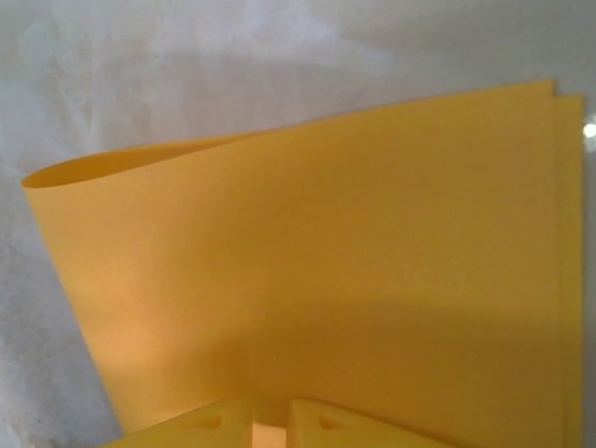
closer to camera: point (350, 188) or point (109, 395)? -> point (350, 188)
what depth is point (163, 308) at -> about 10.0 cm
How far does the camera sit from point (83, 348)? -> about 13.8 cm
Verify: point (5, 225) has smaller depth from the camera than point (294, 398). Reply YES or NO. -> NO
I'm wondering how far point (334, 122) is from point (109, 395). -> about 9.9 cm
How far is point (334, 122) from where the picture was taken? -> about 7.0 cm
